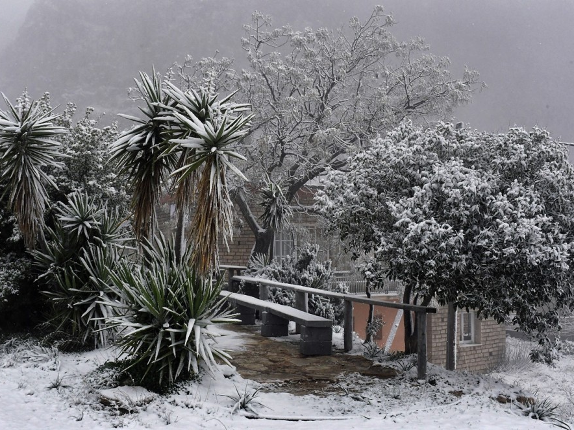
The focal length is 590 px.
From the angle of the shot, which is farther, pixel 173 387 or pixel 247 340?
pixel 247 340

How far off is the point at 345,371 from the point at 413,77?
1466 centimetres

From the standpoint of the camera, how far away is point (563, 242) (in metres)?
7.37

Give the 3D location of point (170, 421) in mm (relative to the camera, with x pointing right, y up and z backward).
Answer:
(-1079, -1918, -5424)

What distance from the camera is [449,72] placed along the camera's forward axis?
2047cm

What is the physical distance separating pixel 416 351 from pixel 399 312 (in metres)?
12.3

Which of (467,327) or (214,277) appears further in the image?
(467,327)

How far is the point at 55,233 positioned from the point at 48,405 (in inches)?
156

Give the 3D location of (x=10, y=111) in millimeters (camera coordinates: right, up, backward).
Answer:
(-4175, 1566, -8781)

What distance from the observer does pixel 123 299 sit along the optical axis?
273 inches

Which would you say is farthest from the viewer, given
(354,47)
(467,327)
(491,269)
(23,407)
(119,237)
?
(467,327)

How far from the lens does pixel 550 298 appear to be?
26.0 ft

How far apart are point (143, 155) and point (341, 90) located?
13.7 m

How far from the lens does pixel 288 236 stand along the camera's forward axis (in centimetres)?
2196

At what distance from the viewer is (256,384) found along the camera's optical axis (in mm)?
6799

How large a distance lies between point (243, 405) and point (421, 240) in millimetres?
2785

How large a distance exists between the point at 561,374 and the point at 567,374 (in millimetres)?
373

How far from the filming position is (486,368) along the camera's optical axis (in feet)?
74.8

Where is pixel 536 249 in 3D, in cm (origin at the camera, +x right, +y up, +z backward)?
(285, -39, -679)

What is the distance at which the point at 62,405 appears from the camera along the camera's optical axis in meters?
6.00

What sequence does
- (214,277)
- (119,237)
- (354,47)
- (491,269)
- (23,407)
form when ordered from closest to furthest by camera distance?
(23,407)
(491,269)
(119,237)
(214,277)
(354,47)

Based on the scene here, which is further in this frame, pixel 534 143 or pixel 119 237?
pixel 119 237

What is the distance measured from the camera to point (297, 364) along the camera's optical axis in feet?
26.1
